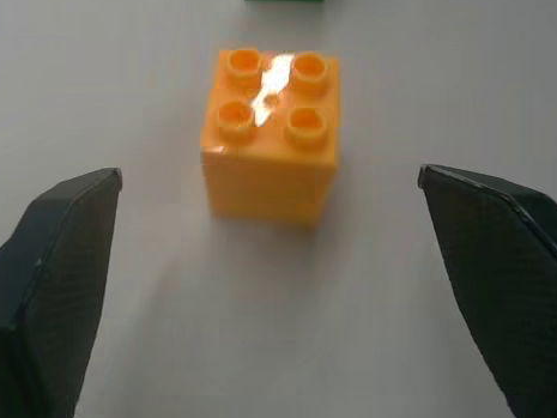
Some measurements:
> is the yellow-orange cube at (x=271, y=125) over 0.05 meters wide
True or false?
false
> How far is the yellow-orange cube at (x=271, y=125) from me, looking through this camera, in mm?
107
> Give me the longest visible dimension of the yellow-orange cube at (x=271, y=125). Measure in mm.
43
